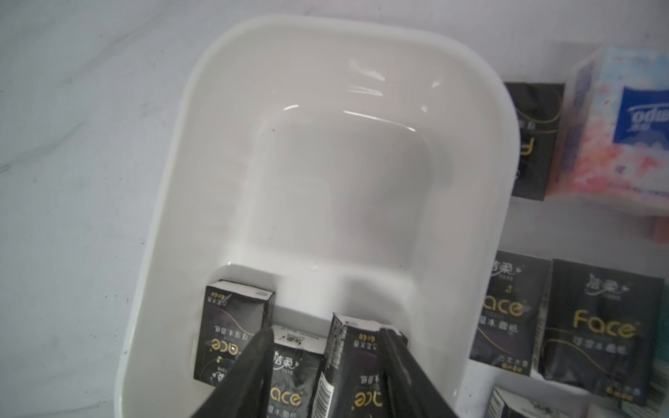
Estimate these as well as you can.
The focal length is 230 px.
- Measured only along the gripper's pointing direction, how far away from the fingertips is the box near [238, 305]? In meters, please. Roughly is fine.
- I'd say 0.05 meters.
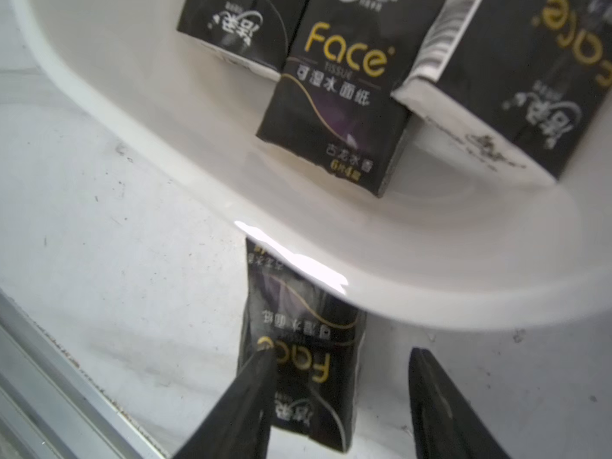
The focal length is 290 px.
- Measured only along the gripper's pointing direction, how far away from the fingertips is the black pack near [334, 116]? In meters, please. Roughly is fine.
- I'd say 0.03 meters.
